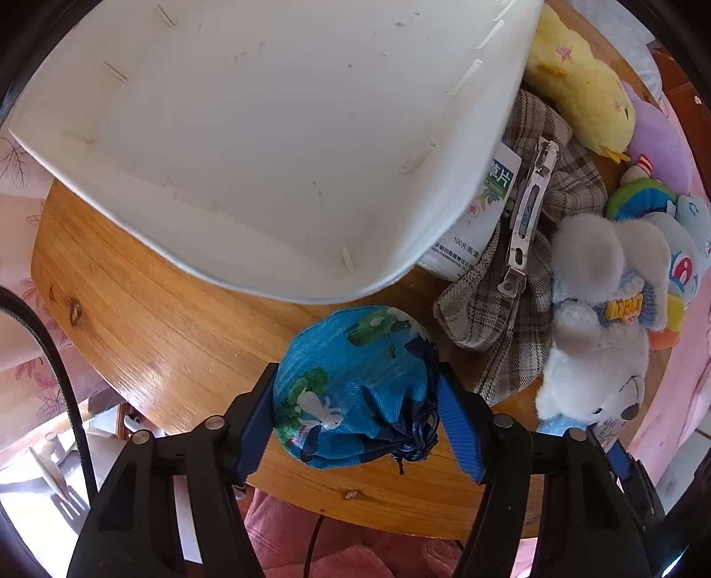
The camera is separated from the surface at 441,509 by 0.19 m.
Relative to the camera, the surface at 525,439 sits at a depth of 0.06 m.
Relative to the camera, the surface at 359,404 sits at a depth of 0.09 m.
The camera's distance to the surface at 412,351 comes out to 0.11 m.
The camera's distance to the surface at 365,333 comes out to 0.11 m.
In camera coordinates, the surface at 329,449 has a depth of 0.10 m.
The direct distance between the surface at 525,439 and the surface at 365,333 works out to 0.07 m.
